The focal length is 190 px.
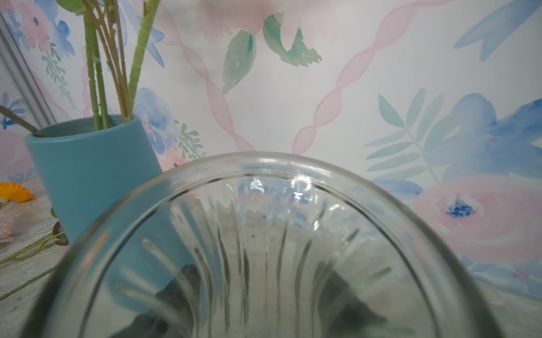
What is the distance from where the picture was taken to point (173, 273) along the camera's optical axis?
0.10 meters

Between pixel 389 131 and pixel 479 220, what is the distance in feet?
0.52

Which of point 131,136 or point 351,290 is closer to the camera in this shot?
point 351,290

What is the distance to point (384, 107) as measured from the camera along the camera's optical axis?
0.24 metres

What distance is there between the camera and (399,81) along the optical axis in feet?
0.73

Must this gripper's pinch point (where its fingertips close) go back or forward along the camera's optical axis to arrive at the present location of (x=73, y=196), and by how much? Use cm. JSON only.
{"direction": "forward", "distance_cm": 4.0}

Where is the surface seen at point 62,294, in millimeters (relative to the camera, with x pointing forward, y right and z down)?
(70, -71, 44)

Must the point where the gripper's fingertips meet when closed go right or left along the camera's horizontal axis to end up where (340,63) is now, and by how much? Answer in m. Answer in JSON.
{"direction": "right", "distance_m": 0.106}

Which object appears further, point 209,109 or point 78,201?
point 209,109

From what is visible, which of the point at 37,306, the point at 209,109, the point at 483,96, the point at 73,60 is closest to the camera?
the point at 37,306

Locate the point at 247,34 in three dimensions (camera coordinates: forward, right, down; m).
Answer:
(0.266, -0.012, -0.176)

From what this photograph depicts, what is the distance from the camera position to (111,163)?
0.449ft

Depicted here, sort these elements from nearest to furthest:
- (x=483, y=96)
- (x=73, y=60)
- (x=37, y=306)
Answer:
1. (x=37, y=306)
2. (x=483, y=96)
3. (x=73, y=60)

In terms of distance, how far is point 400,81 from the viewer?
0.22 metres

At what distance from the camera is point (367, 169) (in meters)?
0.28

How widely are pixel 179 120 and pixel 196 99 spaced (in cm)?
6.5

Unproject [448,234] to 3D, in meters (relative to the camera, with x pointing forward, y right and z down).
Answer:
(0.268, 0.272, 0.087)

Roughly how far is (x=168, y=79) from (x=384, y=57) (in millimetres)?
336

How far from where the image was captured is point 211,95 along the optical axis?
328 millimetres

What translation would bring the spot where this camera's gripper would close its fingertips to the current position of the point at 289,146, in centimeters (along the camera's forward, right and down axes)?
(21.6, 5.4, -8.4)

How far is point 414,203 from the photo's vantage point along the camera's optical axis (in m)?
0.27

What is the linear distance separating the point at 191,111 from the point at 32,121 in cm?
53.9

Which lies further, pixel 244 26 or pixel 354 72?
pixel 244 26

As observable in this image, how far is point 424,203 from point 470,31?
0.19 meters

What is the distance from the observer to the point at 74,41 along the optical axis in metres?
0.40

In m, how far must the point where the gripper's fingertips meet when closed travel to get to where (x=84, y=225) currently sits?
0.14

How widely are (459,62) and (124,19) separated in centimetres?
48.4
